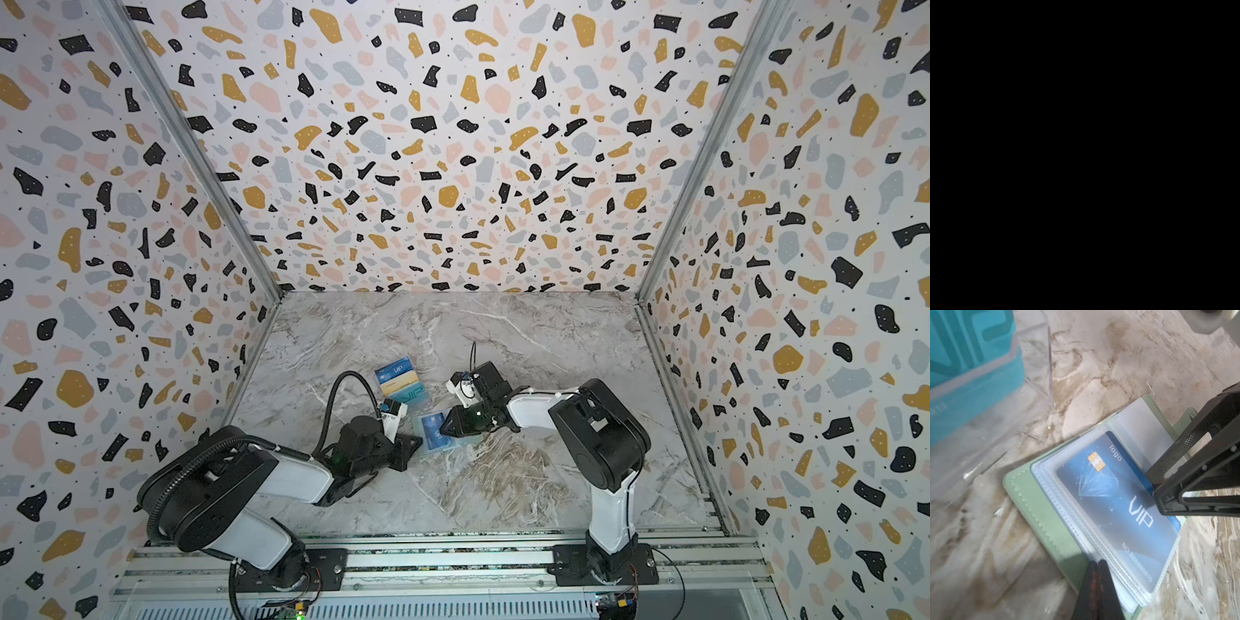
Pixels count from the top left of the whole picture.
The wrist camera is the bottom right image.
- How far forward, along the gripper's axis, is the card located at (x=1109, y=503) from the tips of the jaws?
- 2.6 cm
- Where do I need to move, side to side and up and down, to be pointing at the card located at (x=1109, y=503)?
- right: 0.9 cm, up: 2.4 cm
